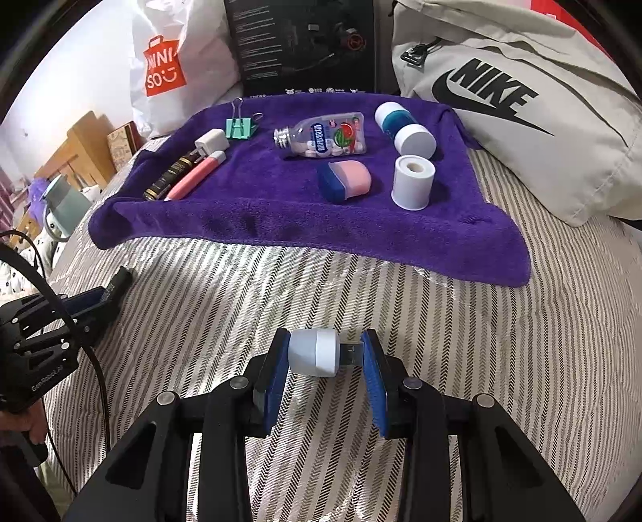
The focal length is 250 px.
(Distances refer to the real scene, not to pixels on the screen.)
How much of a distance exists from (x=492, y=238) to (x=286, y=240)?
0.414 feet

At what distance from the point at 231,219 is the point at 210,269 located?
43 mm

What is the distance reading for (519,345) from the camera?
0.115 metres

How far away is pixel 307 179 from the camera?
0.197 m

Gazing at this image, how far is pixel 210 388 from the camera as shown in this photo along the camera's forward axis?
0.121 meters

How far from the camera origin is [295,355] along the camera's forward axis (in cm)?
10.4

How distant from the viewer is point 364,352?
0.109 metres

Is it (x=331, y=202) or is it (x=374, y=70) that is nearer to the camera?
(x=331, y=202)

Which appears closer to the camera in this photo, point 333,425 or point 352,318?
point 333,425

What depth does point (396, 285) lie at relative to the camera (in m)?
0.145

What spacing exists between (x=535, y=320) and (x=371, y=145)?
8.20 inches

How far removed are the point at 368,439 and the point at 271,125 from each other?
32.3 centimetres

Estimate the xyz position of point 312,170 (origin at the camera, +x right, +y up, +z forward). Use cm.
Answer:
(-1.2, 9.0, 20.3)

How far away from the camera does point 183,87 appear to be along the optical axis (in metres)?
0.244

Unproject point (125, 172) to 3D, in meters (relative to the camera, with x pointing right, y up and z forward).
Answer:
(-0.342, 0.172, 0.292)

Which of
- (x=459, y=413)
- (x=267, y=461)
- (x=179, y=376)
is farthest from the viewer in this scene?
(x=179, y=376)

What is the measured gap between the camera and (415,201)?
164 millimetres
